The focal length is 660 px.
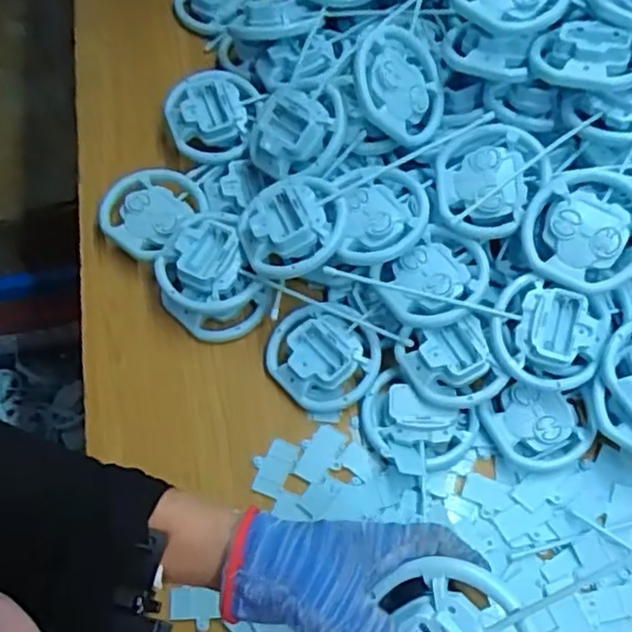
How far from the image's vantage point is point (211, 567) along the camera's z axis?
13.73 inches

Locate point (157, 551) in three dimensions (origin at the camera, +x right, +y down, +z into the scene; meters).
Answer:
(-0.086, 0.128, 0.349)

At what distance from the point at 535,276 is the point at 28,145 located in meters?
1.283

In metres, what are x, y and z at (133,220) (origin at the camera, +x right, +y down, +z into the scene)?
(-0.182, -0.090, 0.700)

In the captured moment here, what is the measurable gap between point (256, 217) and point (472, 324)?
216 millimetres

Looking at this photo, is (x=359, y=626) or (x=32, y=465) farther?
(x=32, y=465)

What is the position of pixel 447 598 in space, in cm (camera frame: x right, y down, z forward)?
(6.9, 15.0, 33.1)

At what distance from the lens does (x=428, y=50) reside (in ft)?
2.311

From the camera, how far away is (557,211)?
1.934 feet

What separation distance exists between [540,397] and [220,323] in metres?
0.308

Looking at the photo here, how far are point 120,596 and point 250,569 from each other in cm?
8.1

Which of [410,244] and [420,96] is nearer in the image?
[410,244]

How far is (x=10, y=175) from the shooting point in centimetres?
152.2

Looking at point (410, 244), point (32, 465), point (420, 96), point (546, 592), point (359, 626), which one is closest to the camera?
point (359, 626)

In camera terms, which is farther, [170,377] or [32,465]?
[170,377]

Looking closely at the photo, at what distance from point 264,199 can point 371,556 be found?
38.8 centimetres

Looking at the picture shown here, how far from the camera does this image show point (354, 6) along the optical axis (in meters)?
0.775

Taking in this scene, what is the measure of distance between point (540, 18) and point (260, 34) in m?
0.290

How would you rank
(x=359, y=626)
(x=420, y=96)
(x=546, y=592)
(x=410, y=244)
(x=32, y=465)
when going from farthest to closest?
(x=420, y=96), (x=410, y=244), (x=546, y=592), (x=32, y=465), (x=359, y=626)

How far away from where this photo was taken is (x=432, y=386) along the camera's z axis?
0.588 meters

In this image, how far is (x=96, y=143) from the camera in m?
0.814

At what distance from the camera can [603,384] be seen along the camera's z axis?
0.562 metres

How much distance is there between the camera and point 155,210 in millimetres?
706
